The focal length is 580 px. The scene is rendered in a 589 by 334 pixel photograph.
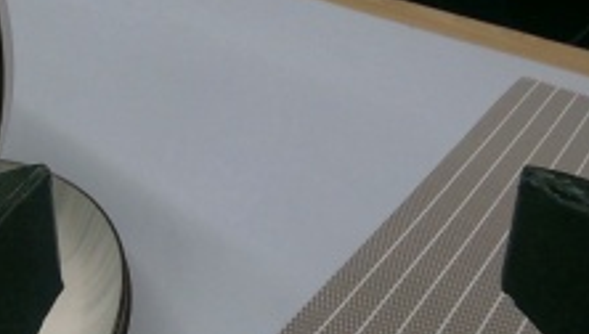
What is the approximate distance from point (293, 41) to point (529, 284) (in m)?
0.38

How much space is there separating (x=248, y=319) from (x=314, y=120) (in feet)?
0.52

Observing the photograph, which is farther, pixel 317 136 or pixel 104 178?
pixel 317 136

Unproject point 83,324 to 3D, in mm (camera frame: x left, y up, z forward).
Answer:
(80, -60, 210)

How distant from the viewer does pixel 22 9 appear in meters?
0.48

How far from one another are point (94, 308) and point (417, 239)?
154 millimetres

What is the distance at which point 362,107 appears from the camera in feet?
1.25

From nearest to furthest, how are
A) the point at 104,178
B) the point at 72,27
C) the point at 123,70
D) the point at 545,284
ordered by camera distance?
the point at 545,284, the point at 104,178, the point at 123,70, the point at 72,27

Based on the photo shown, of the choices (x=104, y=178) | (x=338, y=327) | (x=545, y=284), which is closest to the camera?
(x=545, y=284)

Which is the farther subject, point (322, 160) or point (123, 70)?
point (123, 70)

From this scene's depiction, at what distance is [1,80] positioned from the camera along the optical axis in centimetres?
19.1

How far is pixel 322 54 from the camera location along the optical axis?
1.443 ft

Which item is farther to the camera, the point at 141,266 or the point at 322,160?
the point at 322,160

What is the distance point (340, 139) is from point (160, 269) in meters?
0.14

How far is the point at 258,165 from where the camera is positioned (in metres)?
0.33

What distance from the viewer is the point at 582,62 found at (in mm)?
490

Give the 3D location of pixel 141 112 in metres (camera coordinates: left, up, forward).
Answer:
(0.098, 0.035, 0.361)

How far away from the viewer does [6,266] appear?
75mm

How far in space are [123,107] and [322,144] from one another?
131 mm

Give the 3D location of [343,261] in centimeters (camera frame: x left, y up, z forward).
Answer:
(-2.2, -4.4, 26.9)

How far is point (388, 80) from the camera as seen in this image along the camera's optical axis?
41.2cm

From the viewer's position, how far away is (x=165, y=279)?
9.92 inches

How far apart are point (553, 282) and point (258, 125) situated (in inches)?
10.84
